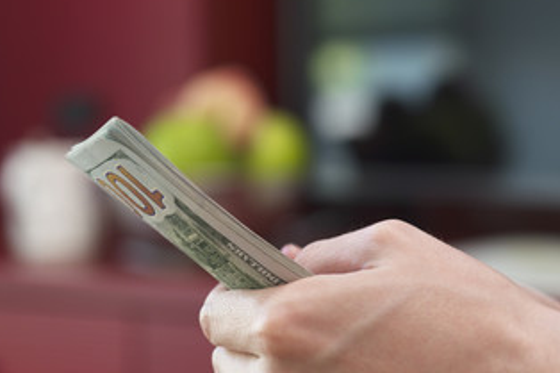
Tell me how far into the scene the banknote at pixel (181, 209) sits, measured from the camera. 658 mm
